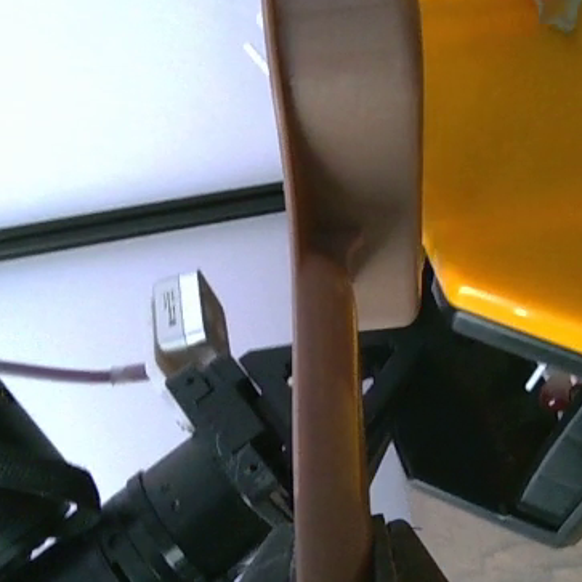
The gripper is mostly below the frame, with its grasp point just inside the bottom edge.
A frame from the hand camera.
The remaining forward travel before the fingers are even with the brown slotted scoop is four centimetres.
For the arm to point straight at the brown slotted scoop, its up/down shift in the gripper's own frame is eight centimetres up.
